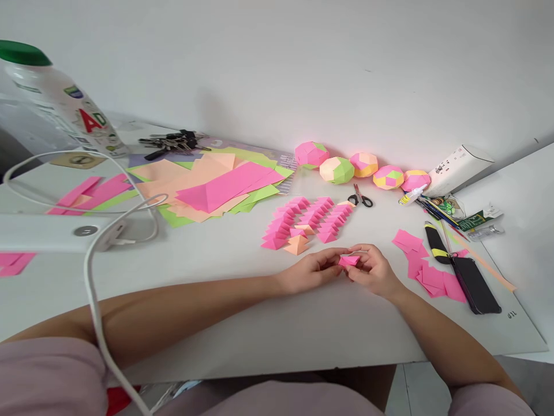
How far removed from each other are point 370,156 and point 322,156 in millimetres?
135

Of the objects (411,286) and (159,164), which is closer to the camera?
(411,286)

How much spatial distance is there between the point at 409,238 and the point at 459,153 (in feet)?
1.12

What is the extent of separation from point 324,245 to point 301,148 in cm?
34.2

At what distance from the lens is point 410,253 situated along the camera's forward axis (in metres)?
0.35

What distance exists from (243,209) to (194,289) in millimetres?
207

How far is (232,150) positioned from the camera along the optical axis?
22.41 inches

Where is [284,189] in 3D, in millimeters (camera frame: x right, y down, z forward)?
(20, -62, 479)

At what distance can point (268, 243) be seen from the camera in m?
0.37

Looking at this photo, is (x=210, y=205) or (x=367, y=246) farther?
(x=210, y=205)

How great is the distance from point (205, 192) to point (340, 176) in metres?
0.30

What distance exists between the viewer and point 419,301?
0.23m

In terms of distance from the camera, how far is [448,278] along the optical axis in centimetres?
30.7

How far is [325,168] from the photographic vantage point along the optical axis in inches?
18.47

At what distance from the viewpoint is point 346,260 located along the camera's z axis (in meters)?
0.30

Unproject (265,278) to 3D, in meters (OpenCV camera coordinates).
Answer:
(-0.014, 0.133, 0.284)

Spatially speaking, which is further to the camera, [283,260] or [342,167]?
[342,167]

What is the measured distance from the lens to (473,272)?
306mm

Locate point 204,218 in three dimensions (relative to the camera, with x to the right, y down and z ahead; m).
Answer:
(-0.127, 0.026, 0.423)

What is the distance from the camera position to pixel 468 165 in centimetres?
35.4

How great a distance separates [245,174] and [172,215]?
0.18 m
